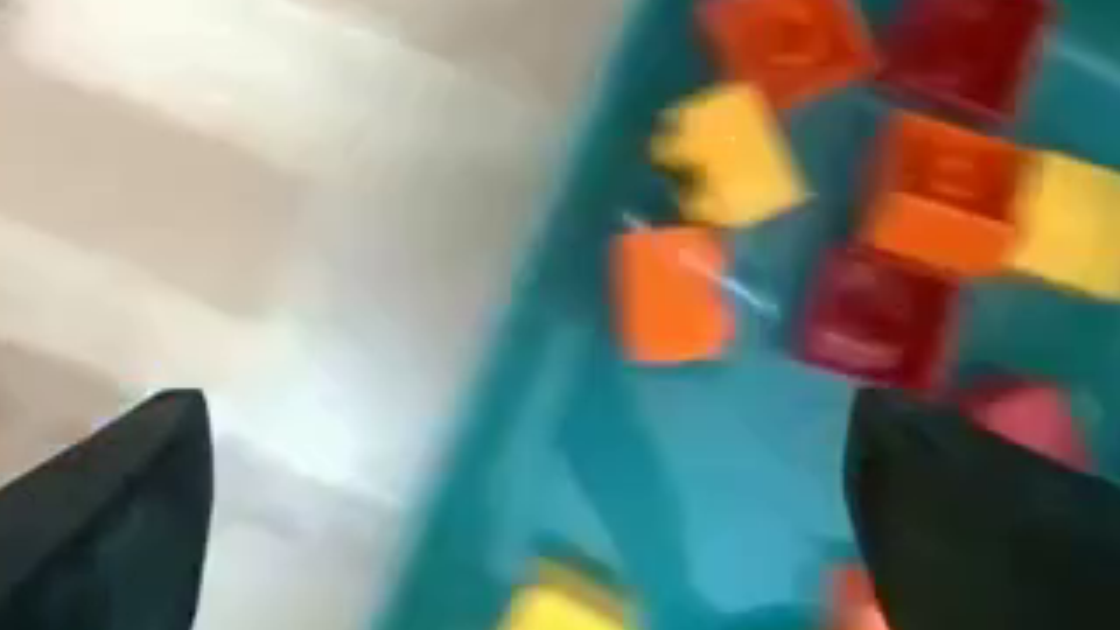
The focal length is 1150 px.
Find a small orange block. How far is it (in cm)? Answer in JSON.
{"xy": [950, 173], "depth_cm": 28.0}
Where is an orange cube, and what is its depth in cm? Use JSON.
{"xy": [785, 22], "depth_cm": 28.6}
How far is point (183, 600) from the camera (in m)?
0.097
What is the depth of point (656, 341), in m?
0.275
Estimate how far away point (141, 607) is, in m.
0.086
